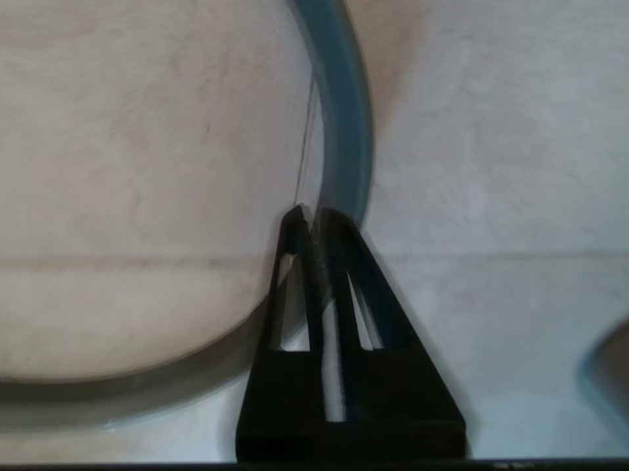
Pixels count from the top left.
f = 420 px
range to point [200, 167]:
134 mm
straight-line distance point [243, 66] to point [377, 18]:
43 mm
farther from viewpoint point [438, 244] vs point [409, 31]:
point [438, 244]
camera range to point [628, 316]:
250 mm
